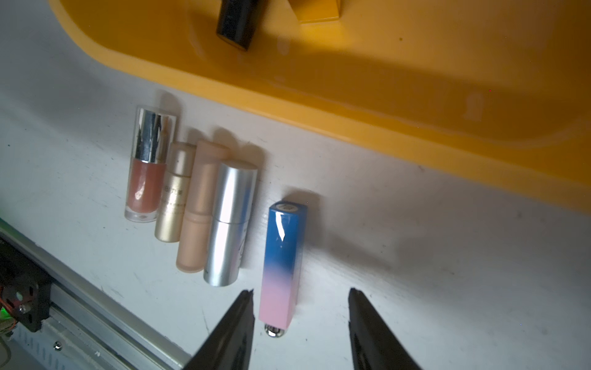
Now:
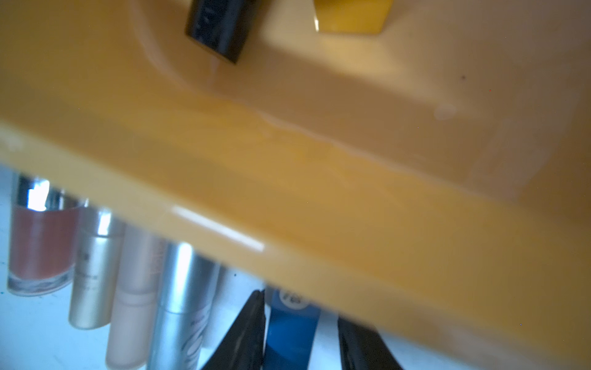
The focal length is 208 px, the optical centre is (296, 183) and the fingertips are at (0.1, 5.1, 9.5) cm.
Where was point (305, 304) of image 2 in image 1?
[295, 209]
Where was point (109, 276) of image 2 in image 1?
[181, 204]
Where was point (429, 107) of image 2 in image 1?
[382, 63]
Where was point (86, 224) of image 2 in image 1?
[170, 168]
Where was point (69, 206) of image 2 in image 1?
[161, 159]
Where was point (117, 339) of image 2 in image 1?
[185, 246]
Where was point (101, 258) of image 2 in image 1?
[177, 191]
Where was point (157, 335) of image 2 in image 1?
[211, 239]
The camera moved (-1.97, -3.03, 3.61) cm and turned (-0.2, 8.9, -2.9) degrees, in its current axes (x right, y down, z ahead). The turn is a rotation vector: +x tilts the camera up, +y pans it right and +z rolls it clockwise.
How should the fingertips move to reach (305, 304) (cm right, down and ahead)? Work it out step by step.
Match in image 1: (295, 209)
Lens distortion: small
Corrected for the turn = (295, 209) rotated by (0.2, -8.9, 2.9) degrees = (261, 208)
Shift in y = 208 - 304 = -96 px
Pixels from centre = 208 - 183 = 25 px
Depth = (focal length × move down - pixels from centre × move ahead) / shift = (208 × (-3.03) - 25 × 3.61) / (-96) = (-630.24 - 90.25) / (-96) = -720.49 / (-96) = 7.5 cm
Right of the camera ≈ 0.3 cm
Down from the camera ≈ 4.1 cm
Offset = (right, down, depth) - fingertips = (0.3, 4.1, 7.5) - (0.1, 5.1, 9.5) = (0.2, -1.0, -2.0) cm
Is that point where the fingertips would close? maybe
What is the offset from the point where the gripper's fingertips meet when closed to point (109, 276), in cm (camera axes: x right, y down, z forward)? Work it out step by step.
Match in image 1: (181, 204)
Lens distortion: small
Corrected for the turn = (181, 204) rotated by (0.2, -8.9, 2.9) degrees = (133, 198)
Shift in y = 198 - 276 = -78 px
Pixels from centre = 198 - 183 = 15 px
Depth = (focal length × move down - pixels from centre × move ahead) / shift = (208 × (-3.03) - 15 × 3.61) / (-78) = (-630.24 - 54.15) / (-78) = -684.39 / (-78) = 8.8 cm
Right of the camera ≈ -8.0 cm
Down from the camera ≈ 3.7 cm
Offset = (right, down, depth) - fingertips = (-8.0, 3.7, 8.8) - (0.1, 5.1, 9.5) = (-8.1, -1.4, -0.7) cm
Is that point where the fingertips would close? no
